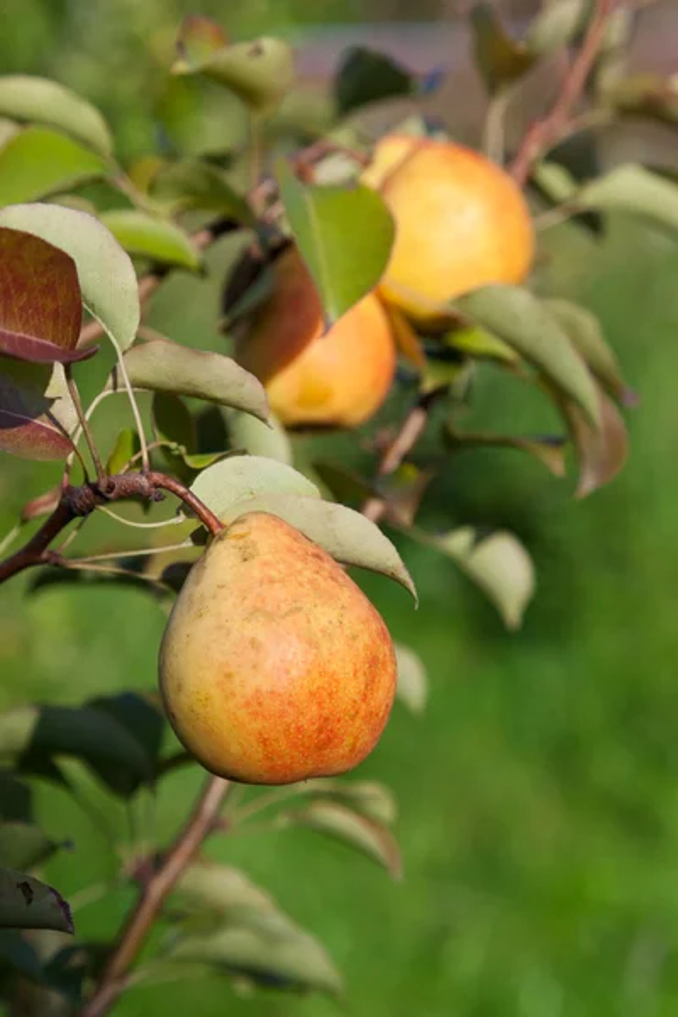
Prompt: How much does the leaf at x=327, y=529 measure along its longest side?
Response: around 0.068 m

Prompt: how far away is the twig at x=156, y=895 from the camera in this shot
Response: around 0.914 m

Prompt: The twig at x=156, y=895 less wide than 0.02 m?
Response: yes

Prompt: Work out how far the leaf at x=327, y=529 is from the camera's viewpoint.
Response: around 0.665 m

